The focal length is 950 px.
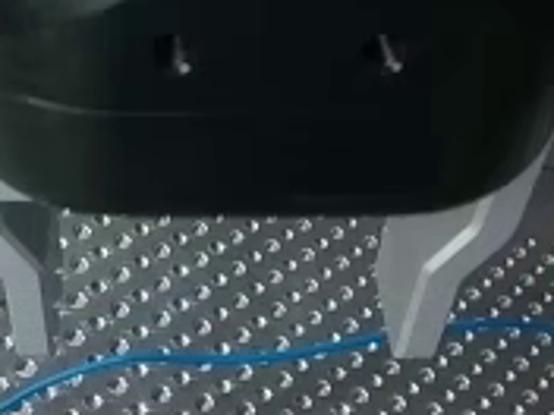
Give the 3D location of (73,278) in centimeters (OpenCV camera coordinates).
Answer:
(-9.1, 3.1, 42.3)

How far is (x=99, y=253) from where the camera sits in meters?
0.441

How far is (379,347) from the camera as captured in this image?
47.8 centimetres

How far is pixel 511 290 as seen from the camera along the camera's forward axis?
0.551 metres

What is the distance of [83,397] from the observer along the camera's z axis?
0.387m

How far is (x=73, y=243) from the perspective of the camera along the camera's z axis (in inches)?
17.15

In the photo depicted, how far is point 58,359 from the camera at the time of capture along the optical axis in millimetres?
392

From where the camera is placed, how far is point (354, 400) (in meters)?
0.452

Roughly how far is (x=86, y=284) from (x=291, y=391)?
0.347 ft

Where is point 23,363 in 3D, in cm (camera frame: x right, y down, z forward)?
(-10.5, 6.4, 38.5)

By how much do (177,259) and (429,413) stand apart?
0.144 meters

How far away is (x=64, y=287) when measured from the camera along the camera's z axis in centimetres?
41.8

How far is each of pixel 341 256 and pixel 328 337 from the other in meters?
0.055
